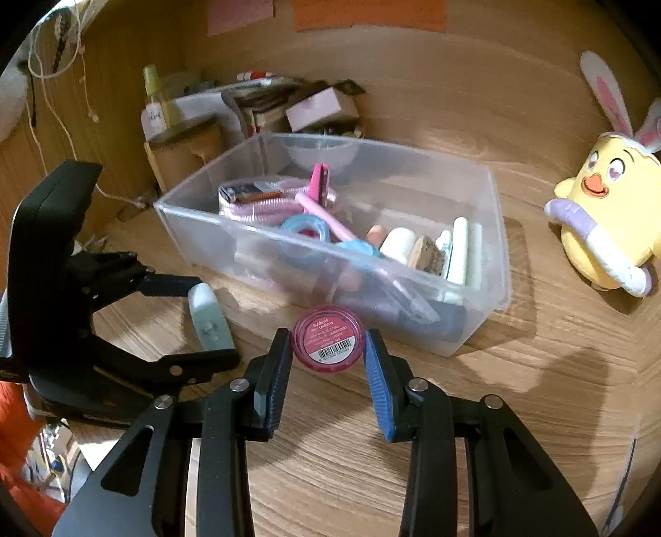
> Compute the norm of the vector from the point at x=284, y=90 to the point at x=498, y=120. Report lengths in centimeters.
roughly 27.6 centimeters
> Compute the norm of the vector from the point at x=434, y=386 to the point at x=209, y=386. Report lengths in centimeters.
roughly 14.6 centimeters
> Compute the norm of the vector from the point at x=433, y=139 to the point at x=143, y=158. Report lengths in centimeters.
roughly 48.9 centimeters
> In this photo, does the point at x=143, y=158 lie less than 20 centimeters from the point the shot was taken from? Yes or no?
no
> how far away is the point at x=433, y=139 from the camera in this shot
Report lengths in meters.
roughly 0.289 meters
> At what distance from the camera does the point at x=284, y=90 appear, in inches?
roughly 10.2 inches
